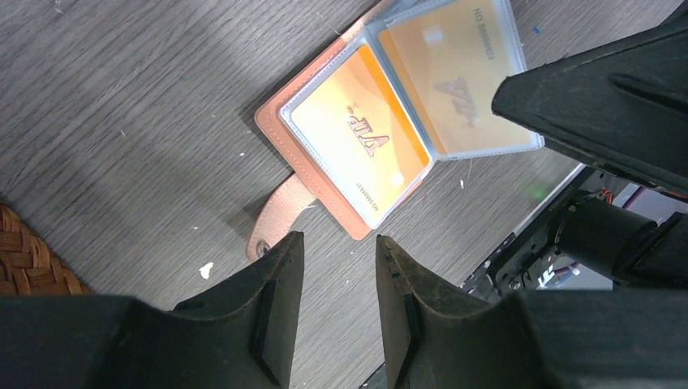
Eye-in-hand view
Please say which is farther from the gripper's fingertips: the card holder at (380, 113) or the strap at (292, 198).
Answer: the card holder
right or left: gripper position relative to the basket at (34, 273) in the photo?
Answer: right
What is the depth of the strap at (292, 198) relative to the basket at (34, 273), as seen from the camera: closer or farther?
Answer: farther
With the card holder at (380, 113) as the fixed target, is the basket at (34, 273) moved down or up in the image?
Answer: up
